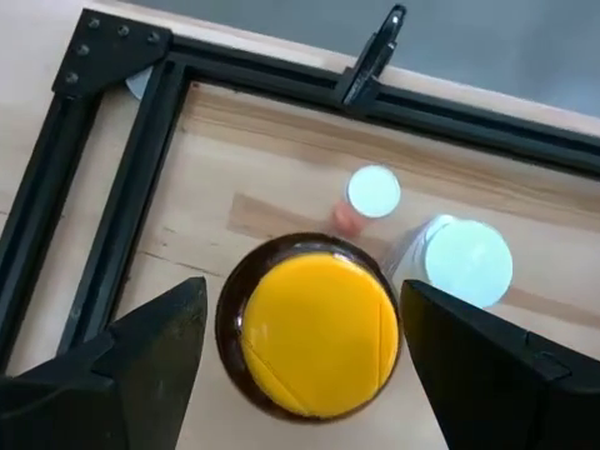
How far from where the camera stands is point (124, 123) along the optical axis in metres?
0.260

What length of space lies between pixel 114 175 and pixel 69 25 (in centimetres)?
11.1

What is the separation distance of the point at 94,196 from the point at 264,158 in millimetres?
112

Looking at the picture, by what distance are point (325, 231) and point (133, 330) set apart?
0.195 metres

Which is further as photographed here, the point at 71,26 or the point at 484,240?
the point at 71,26

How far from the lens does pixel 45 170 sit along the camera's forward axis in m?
0.244

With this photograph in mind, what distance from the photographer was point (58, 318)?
0.236 metres

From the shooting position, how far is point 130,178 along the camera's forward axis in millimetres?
244

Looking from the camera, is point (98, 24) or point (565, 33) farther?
point (565, 33)

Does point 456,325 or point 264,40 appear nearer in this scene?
point 456,325

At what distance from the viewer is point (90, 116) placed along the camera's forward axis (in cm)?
25.6

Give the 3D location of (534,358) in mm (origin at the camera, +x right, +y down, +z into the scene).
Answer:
(37, 21, 67)

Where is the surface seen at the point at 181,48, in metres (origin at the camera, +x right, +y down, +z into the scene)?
(-0.078, -0.116, 0.260)

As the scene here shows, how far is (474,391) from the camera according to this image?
76 millimetres

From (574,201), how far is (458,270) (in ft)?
0.508

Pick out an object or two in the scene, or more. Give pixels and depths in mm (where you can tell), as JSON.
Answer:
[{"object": "cap", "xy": [321, 328]}, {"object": "white bottle", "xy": [466, 261], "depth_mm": 178}]

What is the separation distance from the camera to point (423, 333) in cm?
9.4

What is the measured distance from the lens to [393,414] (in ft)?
0.801
